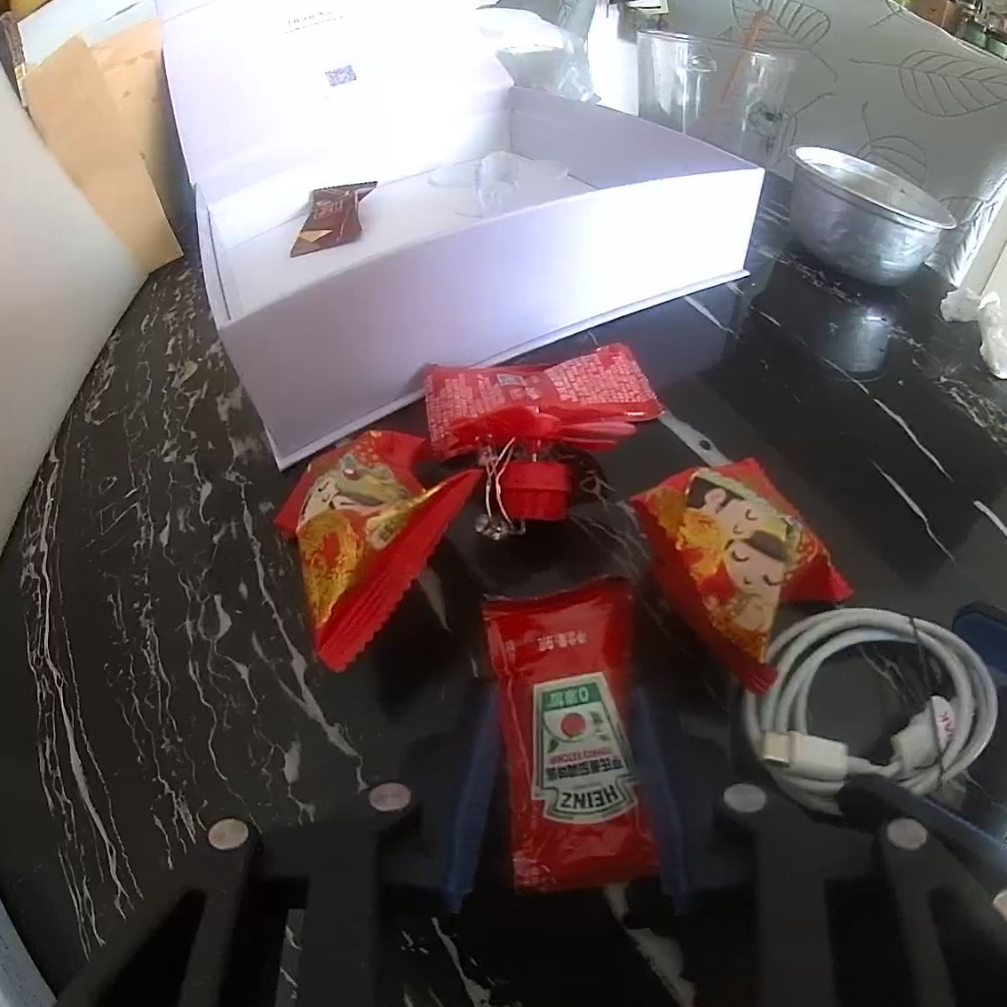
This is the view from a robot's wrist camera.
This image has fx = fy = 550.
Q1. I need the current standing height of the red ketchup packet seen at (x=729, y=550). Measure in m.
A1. 0.030

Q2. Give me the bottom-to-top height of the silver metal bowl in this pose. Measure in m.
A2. 0.057

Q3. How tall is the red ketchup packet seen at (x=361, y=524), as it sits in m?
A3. 0.039

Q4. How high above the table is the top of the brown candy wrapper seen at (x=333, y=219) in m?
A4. 0.017

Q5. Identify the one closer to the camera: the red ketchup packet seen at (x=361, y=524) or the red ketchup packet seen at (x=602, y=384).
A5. red ketchup packet seen at (x=361, y=524)

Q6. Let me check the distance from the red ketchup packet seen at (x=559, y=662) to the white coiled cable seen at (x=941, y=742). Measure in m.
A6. 0.103

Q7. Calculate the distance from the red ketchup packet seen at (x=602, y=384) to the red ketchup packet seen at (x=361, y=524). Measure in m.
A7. 0.101

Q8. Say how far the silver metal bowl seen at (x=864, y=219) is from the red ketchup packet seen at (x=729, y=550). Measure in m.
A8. 0.207

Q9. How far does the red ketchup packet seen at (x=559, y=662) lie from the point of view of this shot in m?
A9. 0.126

